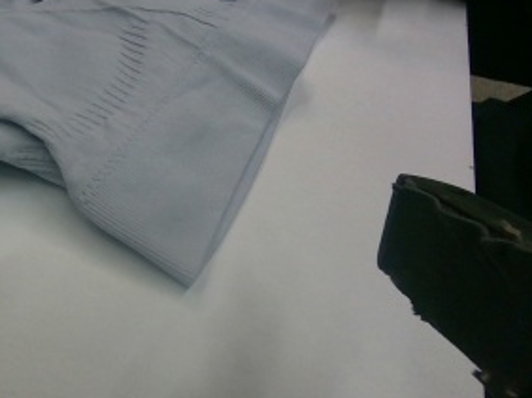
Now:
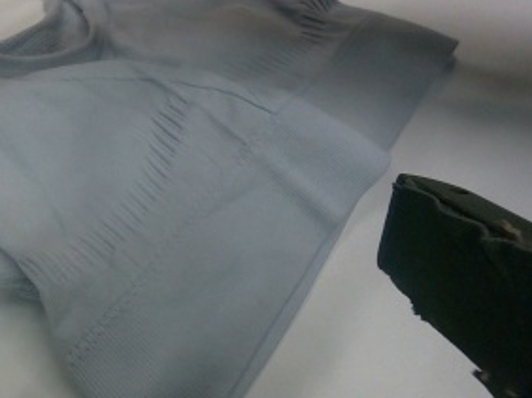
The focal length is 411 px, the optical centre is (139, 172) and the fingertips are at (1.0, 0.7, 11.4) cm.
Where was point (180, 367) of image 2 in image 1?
[178, 198]
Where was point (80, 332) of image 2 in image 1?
[90, 174]
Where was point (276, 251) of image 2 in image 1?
[235, 124]
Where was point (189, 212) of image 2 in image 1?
[163, 95]
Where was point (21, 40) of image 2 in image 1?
out of view
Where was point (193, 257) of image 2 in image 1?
[173, 124]
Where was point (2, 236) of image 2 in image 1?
[6, 107]
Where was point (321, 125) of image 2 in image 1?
[254, 34]
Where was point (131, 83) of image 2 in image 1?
[95, 14]
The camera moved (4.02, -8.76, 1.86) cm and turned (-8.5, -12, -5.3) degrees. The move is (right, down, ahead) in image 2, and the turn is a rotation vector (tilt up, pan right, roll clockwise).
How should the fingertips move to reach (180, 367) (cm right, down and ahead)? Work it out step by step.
Match in image 1: (178, 198)
Lens distortion: small
Without the rotation = (178, 198) rotated by (8.5, 12, 5.3) degrees = (268, 144)
Disparity in y = 144 - 367 = -223 px
Pixels from centre = 144 - 172 = -28 px
Depth = (focal length * move down - pixels from centre * move ahead) / disparity = (411 * (-8.76) - (-28) * 1.86) / (-223) = (-3600.36 - (-52.08)) / (-223) = -3548.28 / (-223) = 15.9 cm
Right of the camera = (x - centre x) * depth / focal length = (180 - 139) * 15.9 / 411 = 1.6 cm
Down from the camera = (y - centre y) * depth / focal length = (367 - 172) * 15.9 / 411 = 7.5 cm
From the fingertips = (right, down, depth) - fingertips = (1.6, 7.5, 15.9) - (1.0, 0.7, 11.4) = (0.6, 6.8, 4.5) cm
Would closing now pinch that exact spot? no
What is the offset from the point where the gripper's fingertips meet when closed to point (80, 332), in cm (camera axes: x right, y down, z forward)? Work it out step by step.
Match in image 1: (90, 174)
Lens distortion: small
Without the rotation = (90, 174) rotated by (8.5, 12, 5.3) degrees = (179, 112)
Disparity in y = 112 - 332 = -220 px
Pixels from centre = 112 - 172 = -60 px
Depth = (focal length * move down - pixels from centre * move ahead) / disparity = (411 * (-8.76) - (-60) * 1.86) / (-220) = (-3600.36 - (-111.6)) / (-220) = -3488.76 / (-220) = 15.9 cm
Right of the camera = (x - centre x) * depth / focal length = (80 - 139) * 15.9 / 411 = -2.3 cm
Down from the camera = (y - centre y) * depth / focal length = (332 - 172) * 15.9 / 411 = 6.2 cm
From the fingertips = (right, down, depth) - fingertips = (-2.3, 6.2, 15.9) - (1.0, 0.7, 11.4) = (-3.3, 5.5, 4.5) cm
Would closing now pinch that exact spot? no
